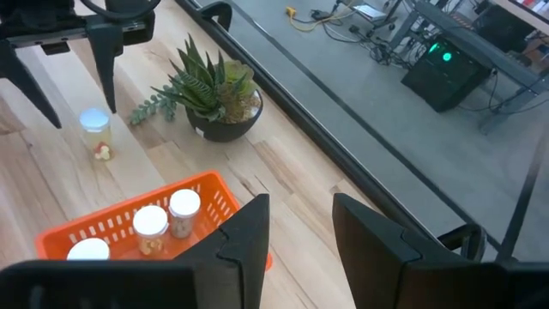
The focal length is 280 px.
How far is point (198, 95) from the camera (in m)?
0.31
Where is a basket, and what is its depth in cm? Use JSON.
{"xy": [105, 224], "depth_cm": 23.7}
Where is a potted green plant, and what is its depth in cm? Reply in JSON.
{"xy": [214, 88], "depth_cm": 30.7}
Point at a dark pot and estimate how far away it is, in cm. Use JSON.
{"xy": [218, 132], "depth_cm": 34.9}
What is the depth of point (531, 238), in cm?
183.5
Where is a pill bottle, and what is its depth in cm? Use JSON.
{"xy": [184, 207], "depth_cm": 24.6}
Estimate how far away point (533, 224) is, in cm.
193.0
